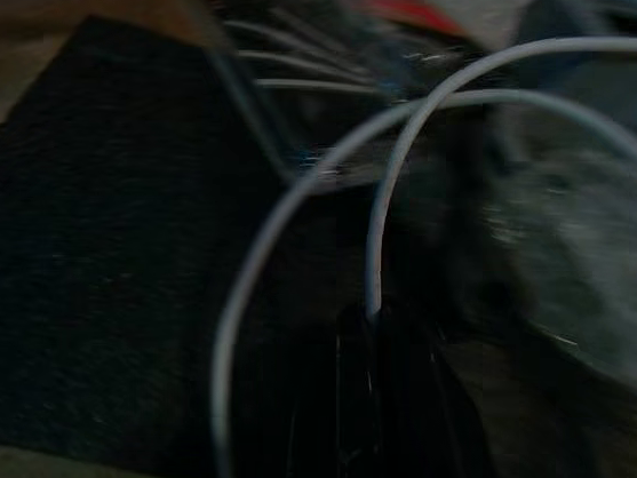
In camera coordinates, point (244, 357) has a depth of 4.1 inches.
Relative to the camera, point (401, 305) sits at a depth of 3.7 inches.
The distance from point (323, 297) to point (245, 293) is 0.7 inches.
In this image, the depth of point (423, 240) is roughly 4.4 inches.
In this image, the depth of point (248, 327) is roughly 4.0 inches.
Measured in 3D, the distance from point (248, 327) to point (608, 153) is 3.8 inches.
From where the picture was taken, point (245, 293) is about 4.1 inches away.
